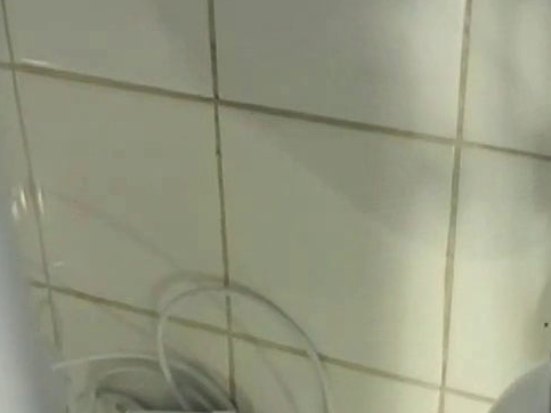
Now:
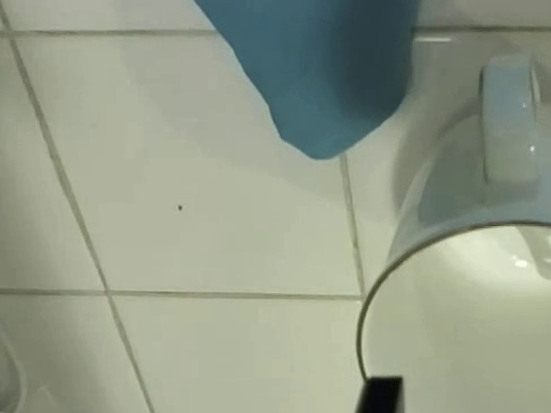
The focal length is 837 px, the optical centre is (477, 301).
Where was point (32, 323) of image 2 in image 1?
[360, 400]
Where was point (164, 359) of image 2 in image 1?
out of view
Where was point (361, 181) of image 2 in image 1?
out of view
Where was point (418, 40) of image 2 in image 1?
out of view
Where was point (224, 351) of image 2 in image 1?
out of view
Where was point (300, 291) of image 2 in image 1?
out of view
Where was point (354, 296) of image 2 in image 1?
out of view
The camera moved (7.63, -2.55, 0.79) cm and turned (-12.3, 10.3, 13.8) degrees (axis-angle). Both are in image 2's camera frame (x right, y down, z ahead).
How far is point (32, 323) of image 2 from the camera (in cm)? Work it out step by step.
In image 1: (360, 400)
Lens distortion: small
With the camera's turn undone = (360, 400) rotated by (12.3, -10.3, -13.8) degrees = (210, 266)
Disparity in x = 210 − 32 = 178 px
Pixels from centre = 210 − 477 = -267 px
Depth = (focal length × move right − pixels from centre × move ahead) / disparity = (837 × 7.63 − (-267) × 0.79) / 178 = (6386.31 − (-210.93)) / 178 = 6597.24 / 178 = 37.1 cm
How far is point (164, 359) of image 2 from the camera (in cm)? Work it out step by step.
In image 1: out of view, so can't triangulate
Estimated depth ≈ 37.8 cm
